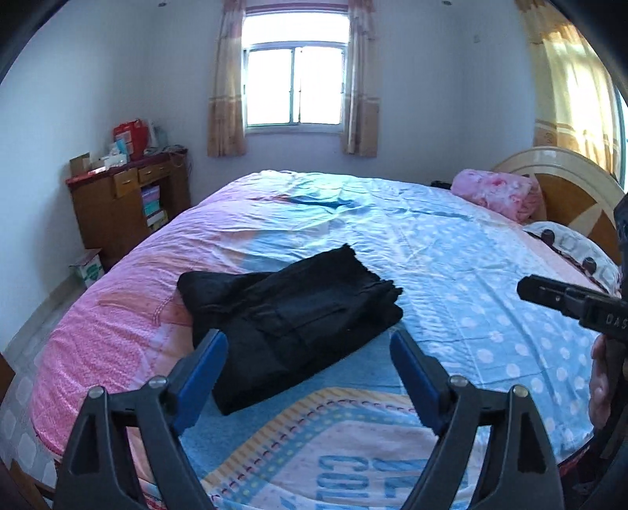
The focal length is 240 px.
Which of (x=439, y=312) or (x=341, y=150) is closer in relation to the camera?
(x=439, y=312)

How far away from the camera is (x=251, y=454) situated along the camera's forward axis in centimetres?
17.3

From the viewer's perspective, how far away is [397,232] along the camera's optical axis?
62.7 cm

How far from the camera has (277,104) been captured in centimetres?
194.2

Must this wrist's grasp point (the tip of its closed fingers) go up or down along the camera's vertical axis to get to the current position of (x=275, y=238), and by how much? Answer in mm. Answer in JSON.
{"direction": "up", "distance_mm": 102}

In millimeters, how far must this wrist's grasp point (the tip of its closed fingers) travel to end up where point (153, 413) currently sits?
91

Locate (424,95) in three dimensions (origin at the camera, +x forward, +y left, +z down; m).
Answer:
(1.700, -1.175, -1.721)

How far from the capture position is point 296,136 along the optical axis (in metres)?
2.02

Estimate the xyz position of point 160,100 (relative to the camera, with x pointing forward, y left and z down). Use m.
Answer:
(1.671, 1.500, -1.736)

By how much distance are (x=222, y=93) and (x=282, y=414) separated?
2.41m

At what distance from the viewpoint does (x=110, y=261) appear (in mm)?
1389

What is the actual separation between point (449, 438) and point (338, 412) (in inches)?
7.88

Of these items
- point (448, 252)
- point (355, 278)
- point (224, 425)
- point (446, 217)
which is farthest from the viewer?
point (446, 217)

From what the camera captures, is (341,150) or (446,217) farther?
(341,150)

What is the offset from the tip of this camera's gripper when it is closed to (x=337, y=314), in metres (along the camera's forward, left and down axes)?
(0.166, -0.039, 0.023)

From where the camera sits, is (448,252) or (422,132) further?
(422,132)

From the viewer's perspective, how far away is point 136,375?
218mm

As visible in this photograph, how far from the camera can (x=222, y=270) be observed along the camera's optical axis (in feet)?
1.35

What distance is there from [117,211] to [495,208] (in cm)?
232.7

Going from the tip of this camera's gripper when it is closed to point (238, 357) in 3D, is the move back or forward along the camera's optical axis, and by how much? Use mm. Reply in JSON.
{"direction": "forward", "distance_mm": 108}

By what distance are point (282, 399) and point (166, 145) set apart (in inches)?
103.21

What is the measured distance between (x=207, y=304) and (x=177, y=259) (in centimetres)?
17.9

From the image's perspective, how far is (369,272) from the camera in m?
0.39

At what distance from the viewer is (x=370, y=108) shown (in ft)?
5.77

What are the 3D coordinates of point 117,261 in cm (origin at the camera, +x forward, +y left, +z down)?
(139.2, 140.9, -5.4)

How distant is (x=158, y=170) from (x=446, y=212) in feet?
6.89

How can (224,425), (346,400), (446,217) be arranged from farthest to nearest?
(446,217) > (346,400) > (224,425)
